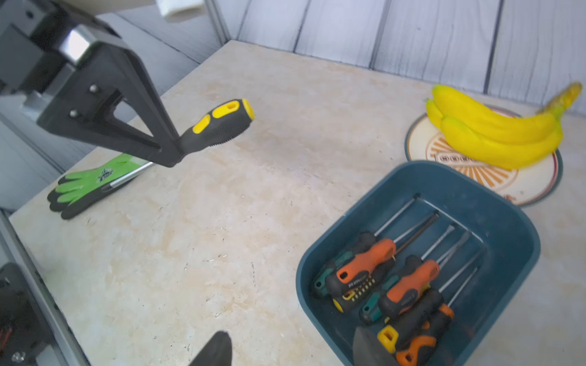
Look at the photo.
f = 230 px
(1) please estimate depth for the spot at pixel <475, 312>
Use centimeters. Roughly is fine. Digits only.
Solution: 22
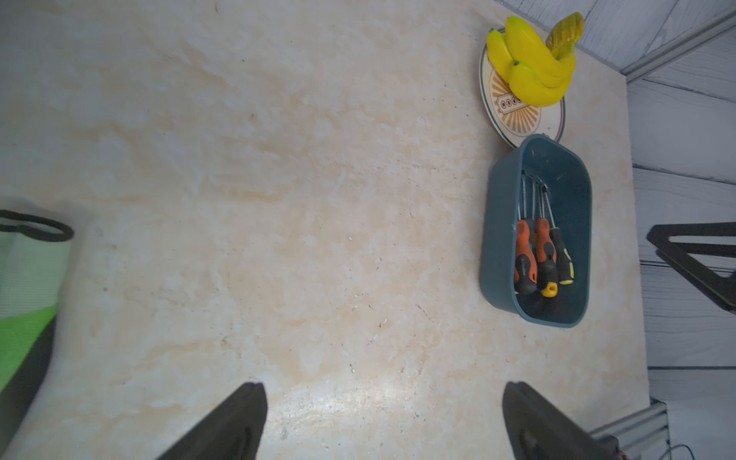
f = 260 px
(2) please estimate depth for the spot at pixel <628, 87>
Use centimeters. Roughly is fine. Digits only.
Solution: 62
